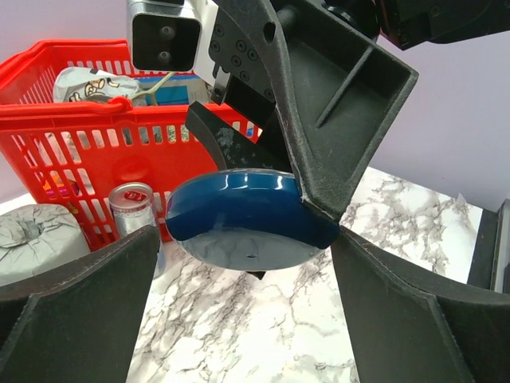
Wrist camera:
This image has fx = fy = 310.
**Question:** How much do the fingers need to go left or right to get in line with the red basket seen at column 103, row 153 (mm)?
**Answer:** 172 left

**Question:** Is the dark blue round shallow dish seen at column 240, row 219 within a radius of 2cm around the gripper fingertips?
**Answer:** nope

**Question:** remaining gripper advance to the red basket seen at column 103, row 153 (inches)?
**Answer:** 7.4

